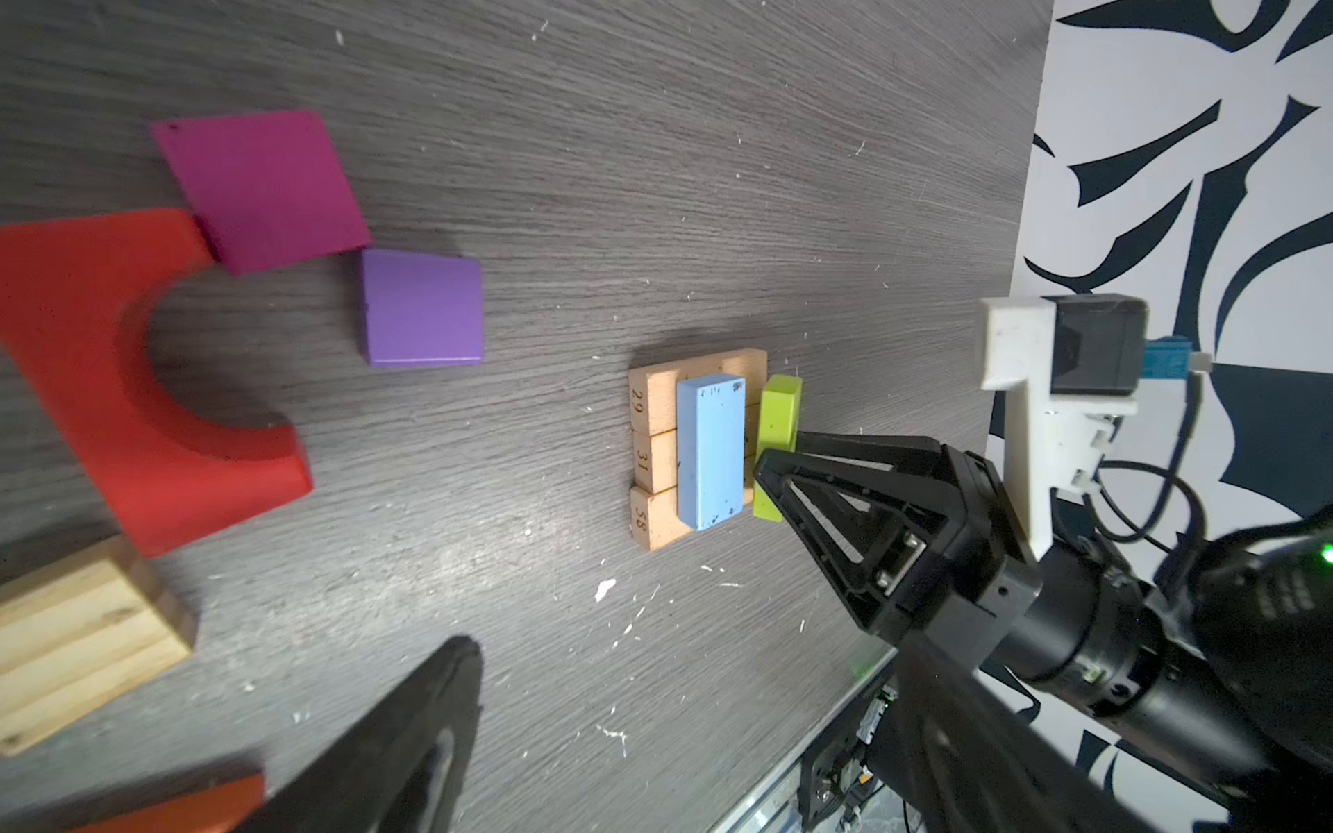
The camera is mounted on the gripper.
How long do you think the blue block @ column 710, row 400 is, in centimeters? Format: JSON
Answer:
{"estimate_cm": 6.2}
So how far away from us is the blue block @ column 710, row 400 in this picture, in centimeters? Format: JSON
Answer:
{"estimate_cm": 19.3}
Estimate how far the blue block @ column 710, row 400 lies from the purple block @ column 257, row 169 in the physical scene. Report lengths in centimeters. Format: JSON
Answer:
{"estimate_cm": 14.8}
